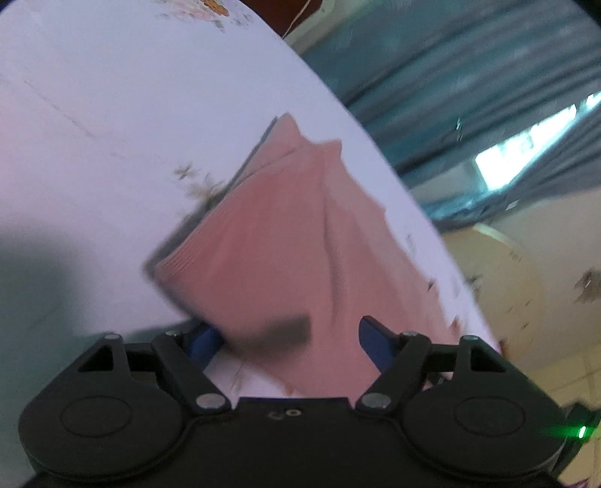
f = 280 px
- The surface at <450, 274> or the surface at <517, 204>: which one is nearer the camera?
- the surface at <450, 274>
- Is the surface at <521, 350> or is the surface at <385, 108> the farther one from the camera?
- the surface at <521, 350>
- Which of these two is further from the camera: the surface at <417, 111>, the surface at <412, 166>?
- the surface at <412, 166>
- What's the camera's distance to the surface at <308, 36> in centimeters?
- about 102.1 centimeters
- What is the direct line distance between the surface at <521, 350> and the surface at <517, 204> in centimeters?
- about 141.8 centimeters
